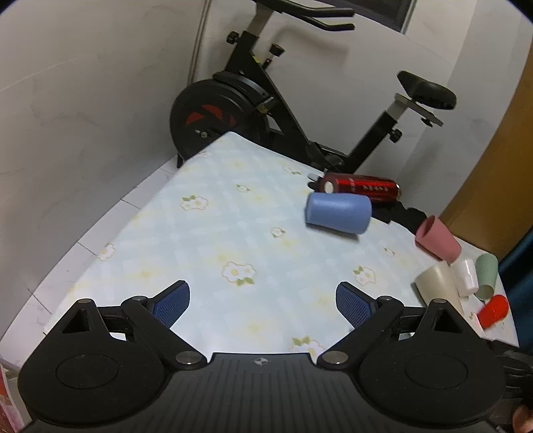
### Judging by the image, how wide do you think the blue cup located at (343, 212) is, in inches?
It measures about 2.4 in.

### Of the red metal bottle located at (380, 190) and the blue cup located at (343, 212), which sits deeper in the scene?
The red metal bottle is farther.

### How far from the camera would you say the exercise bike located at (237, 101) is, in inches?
The depth is 33.1 in.

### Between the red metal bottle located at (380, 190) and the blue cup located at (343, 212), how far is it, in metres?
Straight line: 0.152 m.

